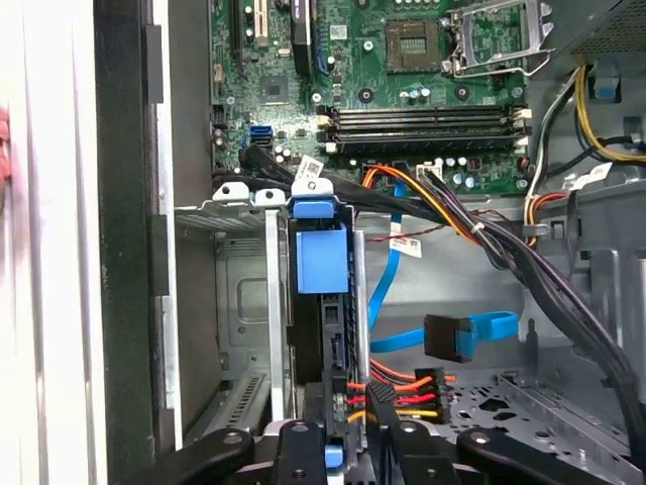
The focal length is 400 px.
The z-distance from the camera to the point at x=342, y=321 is 0.173 m.
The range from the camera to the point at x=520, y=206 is 0.315 m.
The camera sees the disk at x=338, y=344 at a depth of 0.174 m.
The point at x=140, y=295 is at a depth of 0.152 m.
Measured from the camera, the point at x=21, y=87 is 0.331 m away.
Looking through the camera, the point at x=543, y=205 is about 0.285 m away.
